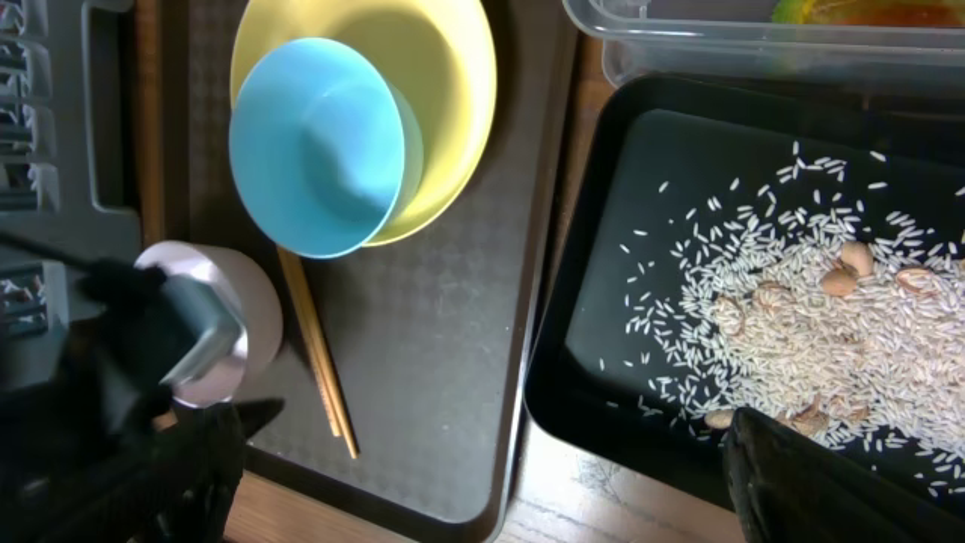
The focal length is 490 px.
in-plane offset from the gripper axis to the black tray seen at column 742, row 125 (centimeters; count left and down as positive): -13, -4
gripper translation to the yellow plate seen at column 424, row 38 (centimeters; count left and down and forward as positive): 3, -8, 24
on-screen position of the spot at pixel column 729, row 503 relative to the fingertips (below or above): below
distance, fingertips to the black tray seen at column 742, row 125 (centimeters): 22
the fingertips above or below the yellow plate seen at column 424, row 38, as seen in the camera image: below
